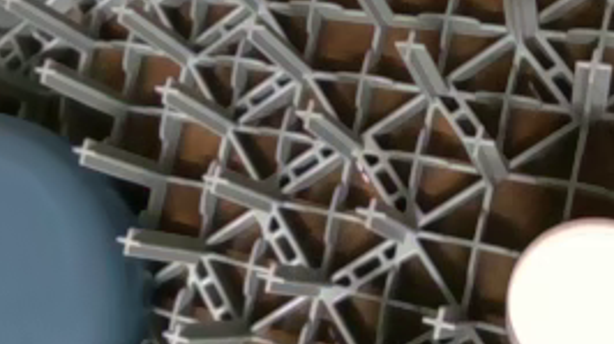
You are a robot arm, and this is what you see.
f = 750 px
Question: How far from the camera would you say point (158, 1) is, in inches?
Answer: 18.3 inches

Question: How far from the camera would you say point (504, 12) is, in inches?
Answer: 15.8 inches

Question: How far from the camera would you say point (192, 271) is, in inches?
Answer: 16.6 inches

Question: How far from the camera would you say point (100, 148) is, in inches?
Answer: 15.1 inches

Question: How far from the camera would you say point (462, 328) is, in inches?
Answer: 14.4 inches

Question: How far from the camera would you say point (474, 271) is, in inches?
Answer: 14.8 inches

